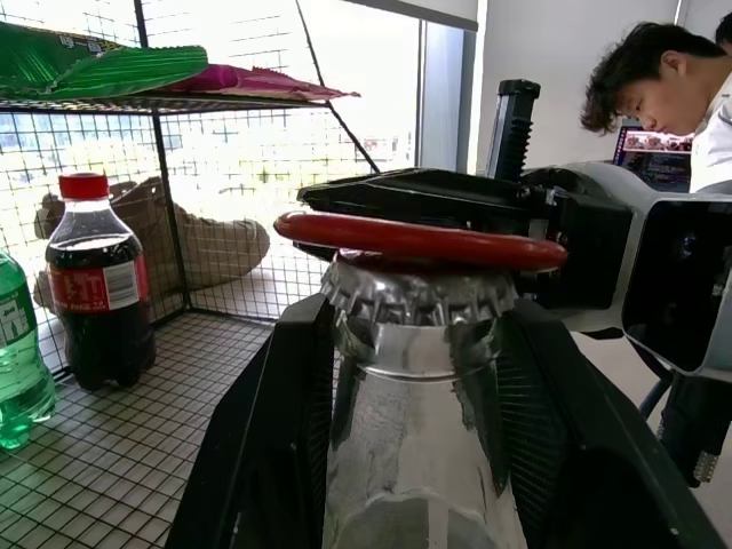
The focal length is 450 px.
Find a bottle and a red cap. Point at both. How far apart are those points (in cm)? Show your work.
Bottle: pixel (97, 275), depth ≈ 29.9 cm
Red cap: pixel (77, 185), depth ≈ 29.5 cm
Gap in the image plane ≈ 6.1 cm
Depth gap = 29.9 − 29.5 = 0.4 cm
Total distance = √(gap in the image plane² + depth gap²) = √(6.1² + 0.4²) = 6.1 cm
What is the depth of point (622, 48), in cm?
93.0
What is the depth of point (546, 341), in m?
0.07
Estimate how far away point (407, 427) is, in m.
0.08
